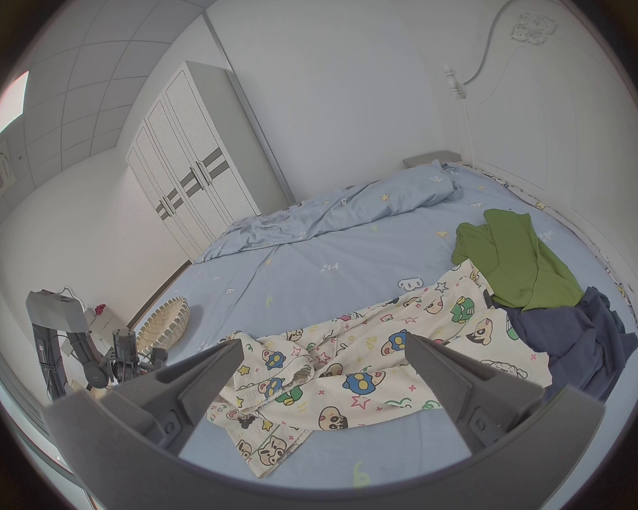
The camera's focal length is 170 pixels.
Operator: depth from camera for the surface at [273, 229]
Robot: 84.4 centimeters
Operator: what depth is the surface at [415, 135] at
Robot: 117.1 centimeters
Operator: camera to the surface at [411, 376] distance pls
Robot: 18.2 centimeters
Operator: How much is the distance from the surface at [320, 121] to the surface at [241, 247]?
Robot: 125.1 centimeters
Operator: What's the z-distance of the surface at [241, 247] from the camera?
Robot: 91.1 centimeters
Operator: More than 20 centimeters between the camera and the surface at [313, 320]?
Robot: yep
